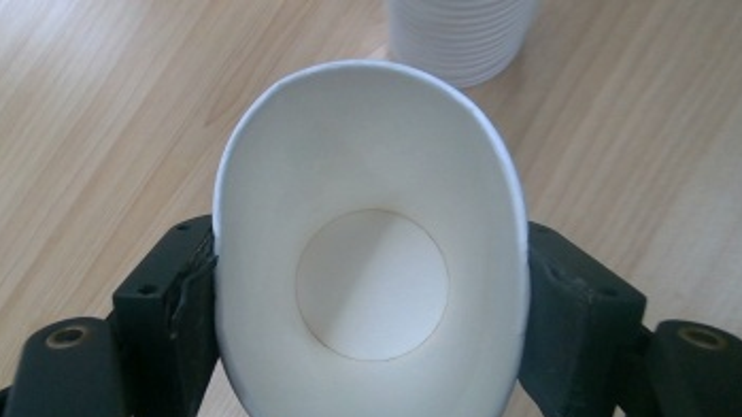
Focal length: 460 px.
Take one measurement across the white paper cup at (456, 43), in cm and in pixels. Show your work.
Actual size ≈ 6.5 cm
Edges: (390, 43), (521, 43)
Size in pixels = 521 - 390 = 131 px
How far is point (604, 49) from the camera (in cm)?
23.4
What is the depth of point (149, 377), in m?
0.08
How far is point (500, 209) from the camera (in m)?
0.10
